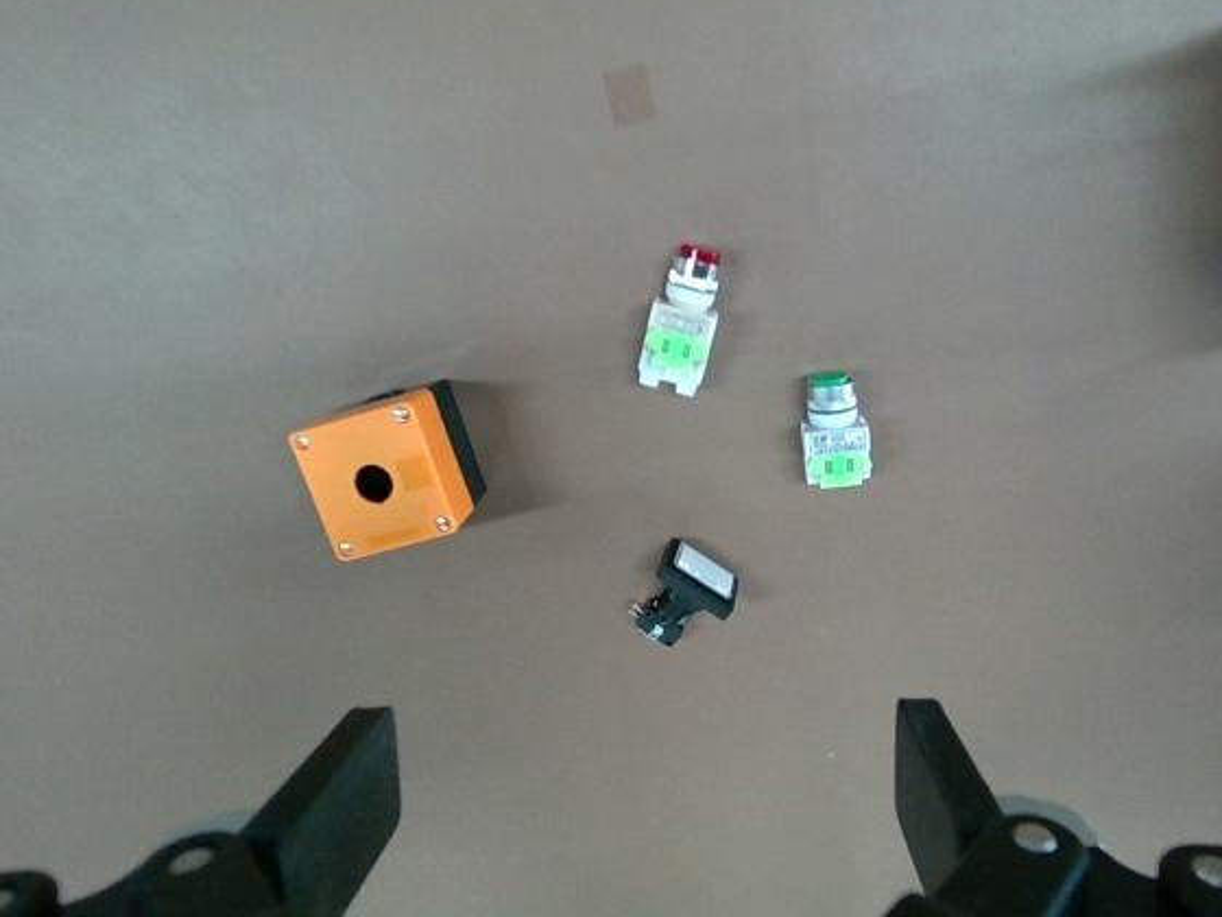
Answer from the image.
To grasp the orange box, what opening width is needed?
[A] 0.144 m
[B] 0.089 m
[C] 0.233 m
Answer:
B
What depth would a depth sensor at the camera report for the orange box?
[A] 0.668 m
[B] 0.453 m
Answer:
B
